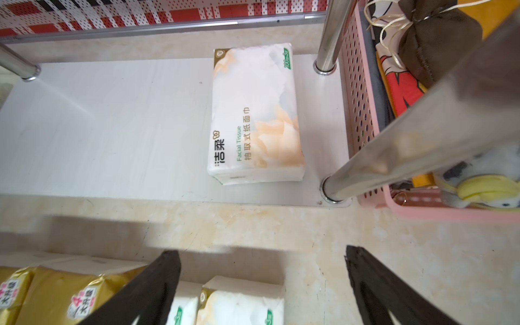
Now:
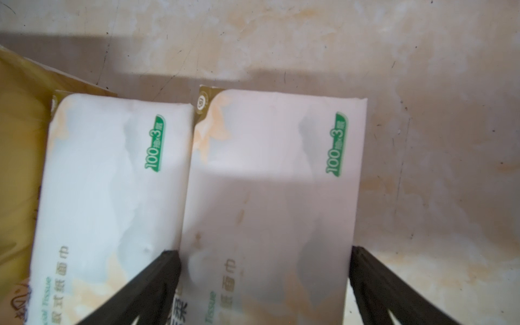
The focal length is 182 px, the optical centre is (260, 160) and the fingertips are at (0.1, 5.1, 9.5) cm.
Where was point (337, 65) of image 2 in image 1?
[282, 244]
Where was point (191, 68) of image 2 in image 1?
[196, 245]
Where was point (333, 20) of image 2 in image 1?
[278, 217]
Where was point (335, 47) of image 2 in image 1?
[280, 233]
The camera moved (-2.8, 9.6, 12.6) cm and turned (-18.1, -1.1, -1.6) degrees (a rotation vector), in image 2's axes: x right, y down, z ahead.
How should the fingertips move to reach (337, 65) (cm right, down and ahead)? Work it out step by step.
Match in image 1: (282, 244)
Lens distortion: small, but non-square pixels can throw off triangulation
Depth ≈ 14.3 cm
Right of the camera ≈ 6.0 cm
Down from the camera ≈ -7.0 cm
Offset = (right, down, depth) − fingertips = (6.0, -7.0, 14.3) − (0.1, 5.1, 9.5) = (5.9, -12.1, 4.8) cm
If I closed now, would that point be between the fingertips? no
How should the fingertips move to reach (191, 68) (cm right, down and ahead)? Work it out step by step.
Match in image 1: (196, 245)
Lens distortion: small, but non-square pixels can throw off triangulation
Depth ≈ 15.4 cm
Right of the camera ≈ -5.9 cm
Down from the camera ≈ -7.2 cm
Offset = (right, down, depth) − fingertips = (-5.9, -7.2, 15.4) − (0.1, 5.1, 9.5) = (-6.0, -12.3, 5.9) cm
If I closed now, would that point be between the fingertips? no
